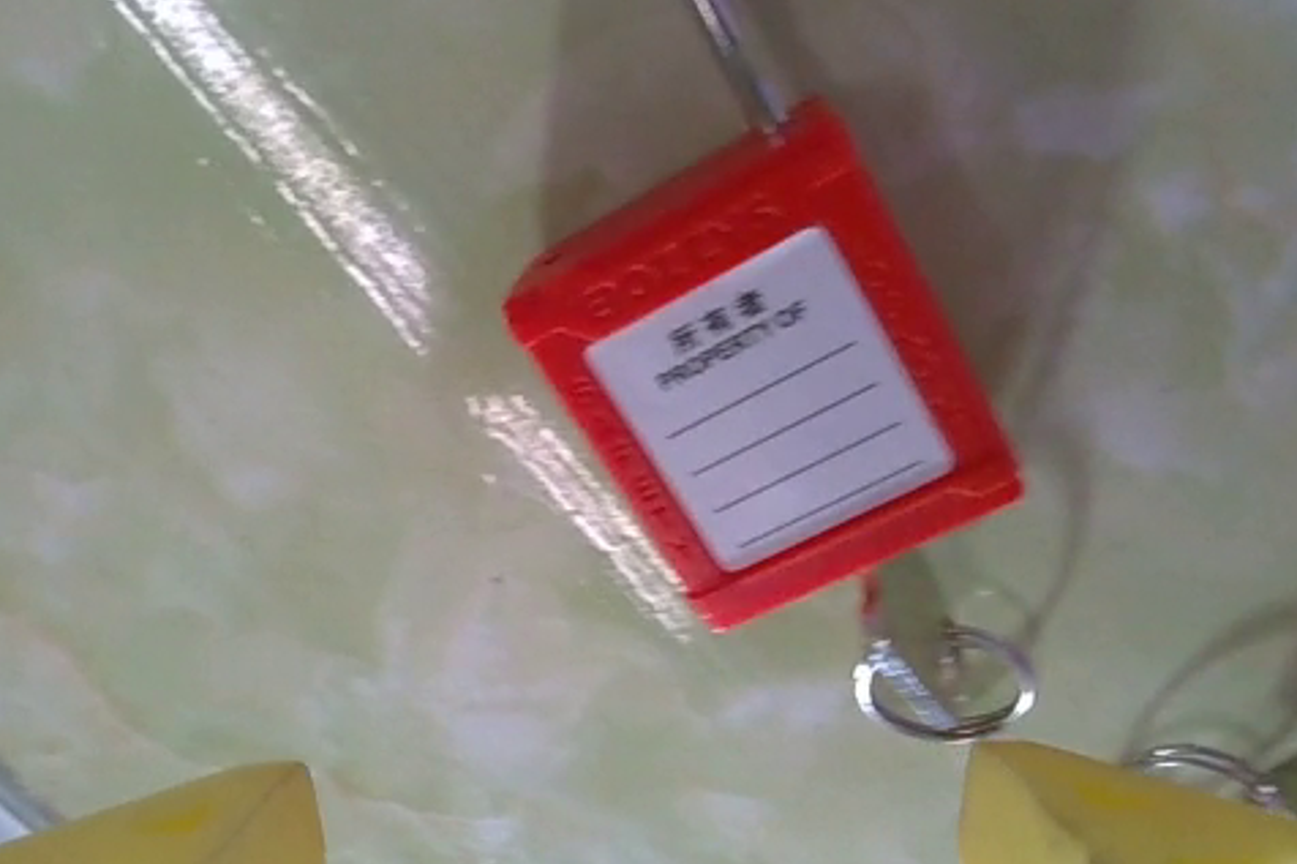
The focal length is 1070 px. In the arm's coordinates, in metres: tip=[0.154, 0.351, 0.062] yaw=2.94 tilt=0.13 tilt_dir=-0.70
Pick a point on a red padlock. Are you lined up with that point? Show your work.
Red padlock: pixel (761, 372)
Going straight down, the gripper lands at: (665, 603)
Gap right in the image ≈ 0.010 m
Gap up in the image ≈ 0.029 m
Image right, in the arm's axes = (cos(yaw), sin(yaw)) = (cos(2.94), sin(2.94)) = (-0.980, 0.200)
Image up, in the arm's axes = (-sin(yaw), cos(yaw)) = (-0.200, -0.980)
Move = gap right · image right + gap up · image up = 0.010 · (-0.980, 0.200) + 0.029 · (-0.200, -0.980) = (-0.016, -0.026) m
Target = tip + move = (0.154, 0.351) + (-0.016, -0.026) = (0.138, 0.325) m
Length of the move = √((-0.016)² + (-0.026)²) = 0.031 m
Lined up (within 0.02 m)? 0.031 ≥ 0.02, so no
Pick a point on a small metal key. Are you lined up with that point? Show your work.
Small metal key: pixel (908, 614)
Going straight down, the gripper lands at: (665, 603)
Gap right in the image ≈ 0.030 m
Gap up in the image ≈ -0.013 m
Image right, in the arm's axes = (cos(yaw), sin(yaw)) = (cos(2.94), sin(2.94)) = (-0.980, 0.200)
Image up, in the arm's axes = (-sin(yaw), cos(yaw)) = (-0.200, -0.980)
Move = gap right · image right + gap up · image up = 0.030 · (-0.980, 0.200) + (-0.013) · (-0.200, -0.980) = (-0.027, 0.019) m
Target = tip + move = (0.154, 0.351) + (-0.027, 0.019) = (0.127, 0.370) m
Length of the move = √((-0.027)² + 0.019²) = 0.033 m
Lined up (within 0.02 m)? 0.033 ≥ 0.02, so no
